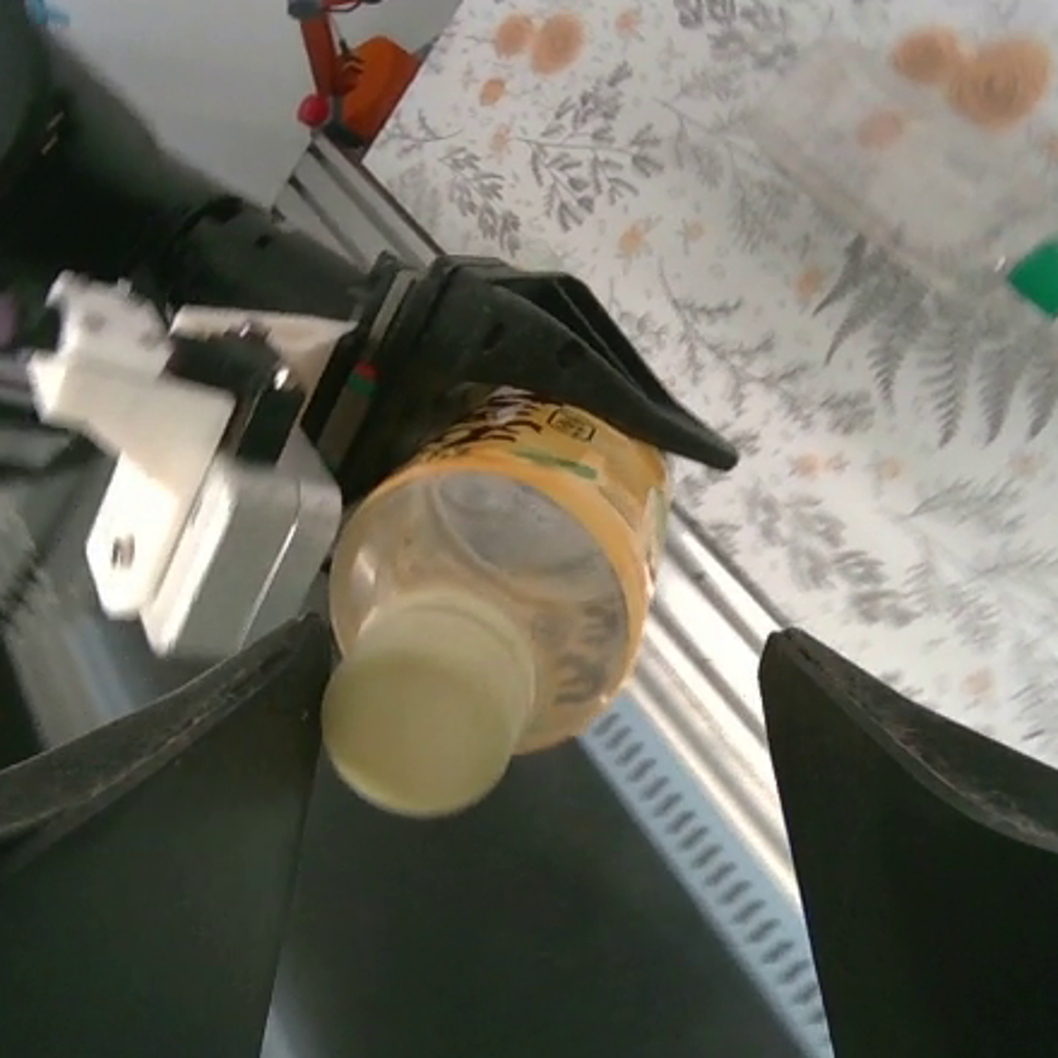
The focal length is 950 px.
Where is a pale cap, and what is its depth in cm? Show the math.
Location: (419, 717)
Edges: (392, 812), (465, 593)
Apparent span = √((465 - 392)² + (812 - 593)²) = 231 px
Physical span ≈ 3.5 cm
Distance from the camera = focal length × physical span / apparent span = 950 × 3.5 / 231 = 14.4 cm
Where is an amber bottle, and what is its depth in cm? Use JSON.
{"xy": [530, 551], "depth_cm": 17.1}
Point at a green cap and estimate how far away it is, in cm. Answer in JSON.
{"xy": [1054, 272], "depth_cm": 37.3}
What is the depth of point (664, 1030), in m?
0.49
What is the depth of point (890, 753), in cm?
9.2
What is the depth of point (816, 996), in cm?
44.6
